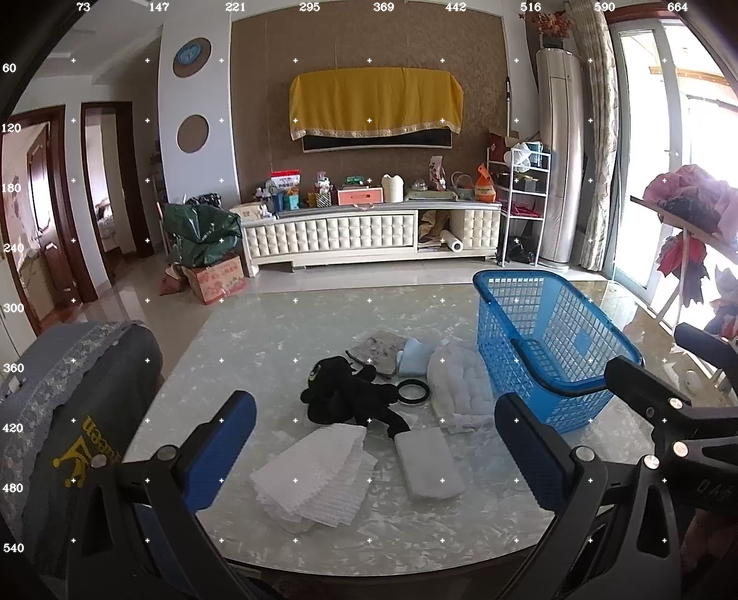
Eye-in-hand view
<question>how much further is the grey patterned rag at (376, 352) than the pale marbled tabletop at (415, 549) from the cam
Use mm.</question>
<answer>Approx. 261 millimetres</answer>
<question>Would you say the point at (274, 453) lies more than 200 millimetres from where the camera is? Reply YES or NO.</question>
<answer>YES</answer>
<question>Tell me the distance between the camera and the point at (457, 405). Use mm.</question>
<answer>Approx. 347 millimetres</answer>
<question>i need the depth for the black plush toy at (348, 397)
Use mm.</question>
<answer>Approx. 341 millimetres</answer>
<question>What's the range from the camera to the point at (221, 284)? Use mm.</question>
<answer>Approx. 1482 millimetres</answer>
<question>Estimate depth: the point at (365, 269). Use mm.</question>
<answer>Approx. 1738 millimetres</answer>
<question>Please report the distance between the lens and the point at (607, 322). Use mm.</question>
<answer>Approx. 281 millimetres</answer>
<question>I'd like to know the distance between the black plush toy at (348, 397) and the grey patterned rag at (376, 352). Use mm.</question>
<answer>Approx. 131 millimetres</answer>
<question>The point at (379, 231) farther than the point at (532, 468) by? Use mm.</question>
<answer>Approx. 1603 millimetres</answer>
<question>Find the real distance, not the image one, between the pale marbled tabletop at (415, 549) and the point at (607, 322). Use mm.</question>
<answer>Approx. 357 millimetres</answer>
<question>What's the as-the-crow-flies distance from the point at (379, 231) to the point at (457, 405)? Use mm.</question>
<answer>Approx. 1457 millimetres</answer>
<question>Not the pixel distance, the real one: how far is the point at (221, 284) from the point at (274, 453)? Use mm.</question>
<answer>Approx. 1444 millimetres</answer>
